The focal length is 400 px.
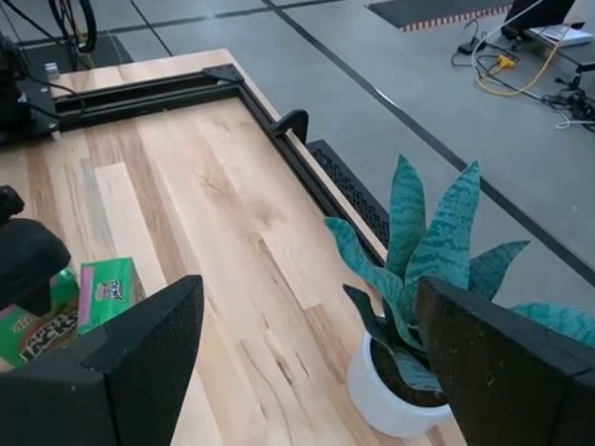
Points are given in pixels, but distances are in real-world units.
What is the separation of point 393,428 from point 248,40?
2704 mm

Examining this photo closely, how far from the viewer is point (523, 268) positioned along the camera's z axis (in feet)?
5.278

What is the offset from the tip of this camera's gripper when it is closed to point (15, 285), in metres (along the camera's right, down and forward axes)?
(-0.165, 0.017, 0.108)

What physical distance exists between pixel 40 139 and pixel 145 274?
12.51 inches

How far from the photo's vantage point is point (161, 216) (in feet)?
1.703

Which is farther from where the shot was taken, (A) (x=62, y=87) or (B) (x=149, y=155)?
(A) (x=62, y=87)

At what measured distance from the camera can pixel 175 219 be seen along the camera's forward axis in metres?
0.518

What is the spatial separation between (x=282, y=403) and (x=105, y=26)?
2.978 m

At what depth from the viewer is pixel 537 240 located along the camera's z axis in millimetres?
1720

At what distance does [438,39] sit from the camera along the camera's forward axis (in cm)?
293.8

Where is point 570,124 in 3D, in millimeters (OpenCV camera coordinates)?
(1549, -560, 2348)

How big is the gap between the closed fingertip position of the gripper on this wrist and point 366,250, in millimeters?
406

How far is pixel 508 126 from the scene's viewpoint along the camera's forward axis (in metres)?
2.269

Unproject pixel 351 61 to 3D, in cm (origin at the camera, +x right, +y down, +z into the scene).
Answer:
(34.0, -103.5, 258.0)

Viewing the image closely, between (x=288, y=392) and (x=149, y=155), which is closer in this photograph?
(x=288, y=392)

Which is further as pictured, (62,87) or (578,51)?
(578,51)

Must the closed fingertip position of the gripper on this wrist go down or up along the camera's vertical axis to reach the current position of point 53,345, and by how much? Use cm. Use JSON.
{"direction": "down", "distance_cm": 9.0}

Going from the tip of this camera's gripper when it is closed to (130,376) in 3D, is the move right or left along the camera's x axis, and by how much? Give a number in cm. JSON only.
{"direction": "left", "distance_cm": 3.2}

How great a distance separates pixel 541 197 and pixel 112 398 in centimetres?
217.7

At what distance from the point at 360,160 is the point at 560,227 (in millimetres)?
912

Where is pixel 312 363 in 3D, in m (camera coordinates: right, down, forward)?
(0.015, 0.145, 0.414)

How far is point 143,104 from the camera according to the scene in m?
0.649

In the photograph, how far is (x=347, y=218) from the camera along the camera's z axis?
52.5cm

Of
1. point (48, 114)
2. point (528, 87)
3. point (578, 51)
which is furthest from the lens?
point (578, 51)

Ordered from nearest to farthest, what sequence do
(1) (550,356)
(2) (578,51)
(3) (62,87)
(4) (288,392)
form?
(1) (550,356), (4) (288,392), (3) (62,87), (2) (578,51)

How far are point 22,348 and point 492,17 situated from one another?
385.1 cm

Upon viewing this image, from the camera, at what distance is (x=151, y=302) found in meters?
0.083
